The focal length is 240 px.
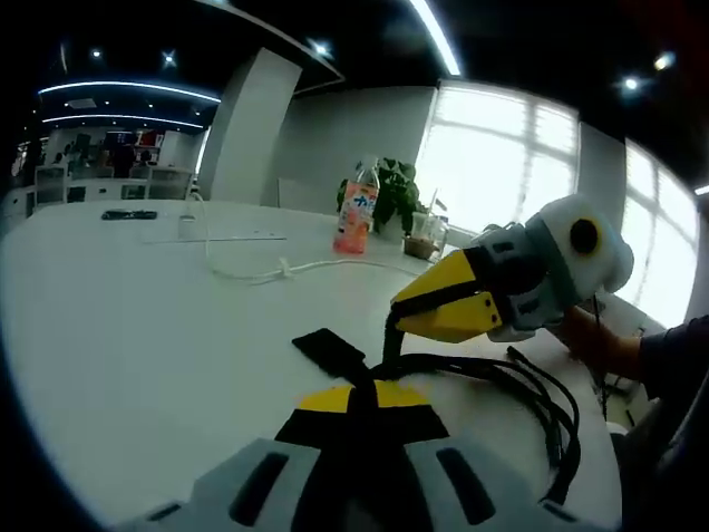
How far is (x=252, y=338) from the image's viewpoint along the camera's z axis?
148mm

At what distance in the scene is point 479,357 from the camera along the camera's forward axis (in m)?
0.191

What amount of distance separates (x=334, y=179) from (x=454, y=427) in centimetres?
305.4

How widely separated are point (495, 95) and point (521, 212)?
4.533 feet

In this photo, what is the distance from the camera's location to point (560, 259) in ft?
0.388

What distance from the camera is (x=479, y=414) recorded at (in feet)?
0.383

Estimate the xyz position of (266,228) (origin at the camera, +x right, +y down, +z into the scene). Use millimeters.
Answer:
(-209, -90, 531)

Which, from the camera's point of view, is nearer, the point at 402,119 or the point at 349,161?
the point at 402,119

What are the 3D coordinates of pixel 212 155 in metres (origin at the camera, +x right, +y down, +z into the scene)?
(-1.604, -1.241, 2.090)

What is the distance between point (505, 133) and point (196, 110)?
5922 mm

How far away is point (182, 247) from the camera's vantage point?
268 mm

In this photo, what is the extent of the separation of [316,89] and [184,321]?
4.082 meters

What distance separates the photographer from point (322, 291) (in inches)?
10.21

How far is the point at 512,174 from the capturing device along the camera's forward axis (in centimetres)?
179.9

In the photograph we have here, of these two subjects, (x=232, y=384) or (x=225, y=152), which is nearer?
(x=232, y=384)

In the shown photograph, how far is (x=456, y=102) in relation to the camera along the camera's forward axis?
1.997 m

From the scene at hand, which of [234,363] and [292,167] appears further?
[292,167]

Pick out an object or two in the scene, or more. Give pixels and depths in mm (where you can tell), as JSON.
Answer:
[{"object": "white table", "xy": [122, 320]}, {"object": "thick white pillar", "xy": [245, 132], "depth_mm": 2108}]
